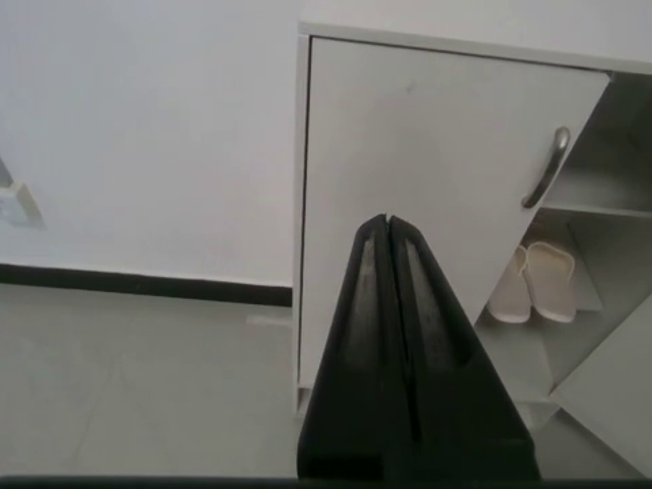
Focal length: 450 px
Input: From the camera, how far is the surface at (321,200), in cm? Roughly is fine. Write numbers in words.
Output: Forty-two centimetres.
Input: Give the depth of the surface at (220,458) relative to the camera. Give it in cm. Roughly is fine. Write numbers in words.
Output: Eighty centimetres.
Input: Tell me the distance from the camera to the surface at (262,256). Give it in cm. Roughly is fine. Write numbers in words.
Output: Ninety centimetres.
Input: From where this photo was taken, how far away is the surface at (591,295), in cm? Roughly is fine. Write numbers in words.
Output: Sixty-nine centimetres.
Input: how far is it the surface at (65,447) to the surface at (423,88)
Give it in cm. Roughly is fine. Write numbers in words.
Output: Eighty-four centimetres.
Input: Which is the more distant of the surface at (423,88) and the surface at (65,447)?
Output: The surface at (65,447).
